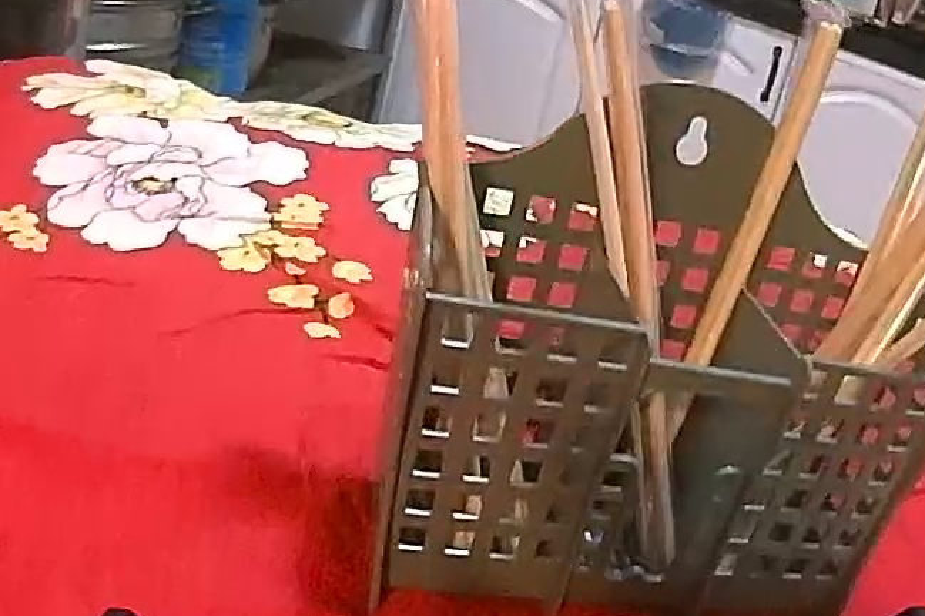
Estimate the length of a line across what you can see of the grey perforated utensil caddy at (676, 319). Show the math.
True size ≈ 17.5 cm
Endpoints: (665, 610), (685, 84)
Size in the image = √((685 − 665)² + (610 − 84)²) = 526 px
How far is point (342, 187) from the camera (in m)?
0.516
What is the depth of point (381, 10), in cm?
174.7
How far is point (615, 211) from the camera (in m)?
0.244
